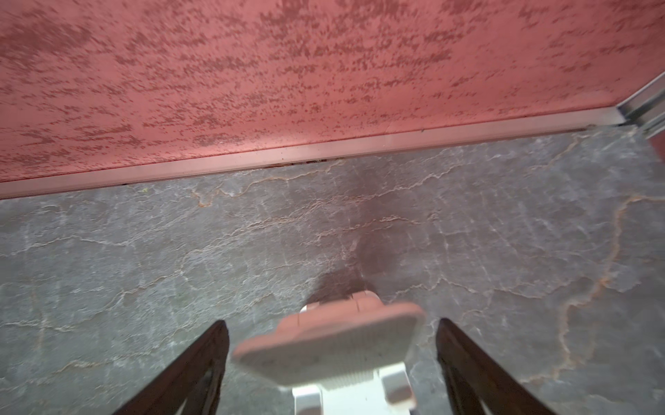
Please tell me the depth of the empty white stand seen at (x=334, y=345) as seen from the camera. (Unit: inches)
3.1 in

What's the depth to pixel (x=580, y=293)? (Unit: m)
0.179 m

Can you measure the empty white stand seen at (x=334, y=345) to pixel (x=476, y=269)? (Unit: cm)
16.4 cm

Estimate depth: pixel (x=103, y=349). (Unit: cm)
19.1 cm

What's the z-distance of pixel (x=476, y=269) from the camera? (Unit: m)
0.191 m

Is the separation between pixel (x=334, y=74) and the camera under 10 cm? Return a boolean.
false

